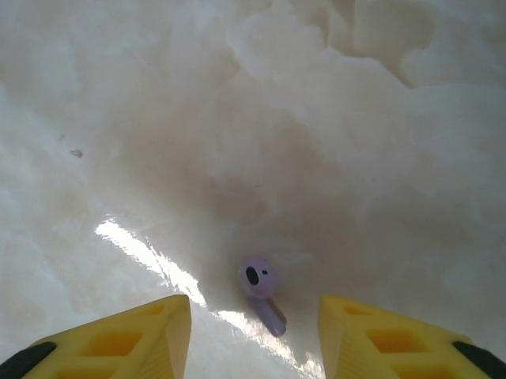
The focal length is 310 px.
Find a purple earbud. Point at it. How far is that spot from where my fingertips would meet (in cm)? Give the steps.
Where the fingertips would meet: at (255, 310), depth: about 9.3 cm
Purple earbud: at (257, 275), depth: about 11.7 cm
Forward = object depth - fingertip depth = 11.7 - 9.3 = 2.4 cm
Right of the fingertips: about 0.1 cm
Down from the fingertips: about -0.4 cm
Distance = sqrt(forward^2 + right^2 + down^2) = sqrt(2.4^2 + 0.1^2 + (-0.4)^2) = 2.4 cm
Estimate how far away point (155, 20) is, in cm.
12.3
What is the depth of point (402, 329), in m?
0.070
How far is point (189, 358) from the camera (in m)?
0.128
